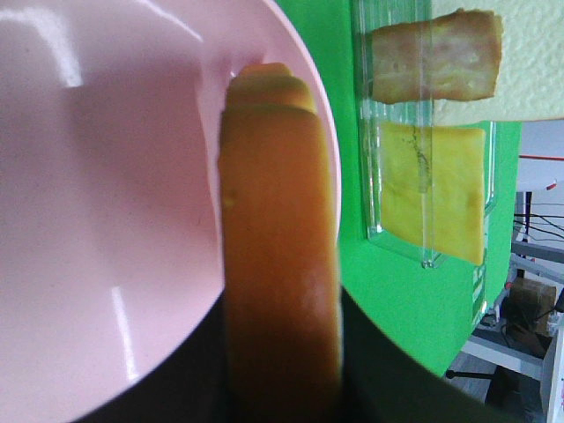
Check: the point at (443, 51) nearer than 10cm to camera?
A. No
B. Yes
A
the camera and the point at (553, 270) less than 200cm apart?
A. Yes
B. No
B
Which of these two is further from the camera: the point at (176, 240), the point at (328, 407)?
A. the point at (328, 407)
B. the point at (176, 240)
B
Work out how far the point at (152, 104) is from the camera's viewpoint.
A. 16.6cm
B. 8.1cm
A
what's the real distance the point at (176, 240) to the point at (328, 407)
A. 3.5cm
B. 6.7cm
C. 12.8cm
C
Is it the point at (471, 300) or the point at (52, 374) that's closer to the camera?
A. the point at (52, 374)
B. the point at (471, 300)
A
What distance separates the point at (52, 374) from the point at (553, 270)?
A. 148.5cm
B. 314.4cm
B
The point at (152, 104) to the point at (443, 51), how far?
A. 15.4cm
B. 9.3cm
A
